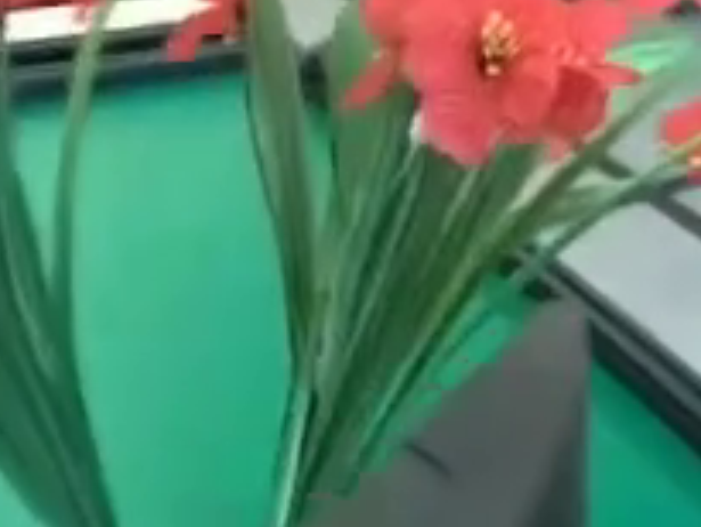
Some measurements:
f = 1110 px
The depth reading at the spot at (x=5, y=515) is 45.3 cm.
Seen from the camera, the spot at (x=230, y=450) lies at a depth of 48.0 cm.
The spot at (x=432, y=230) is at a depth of 24.7 cm.
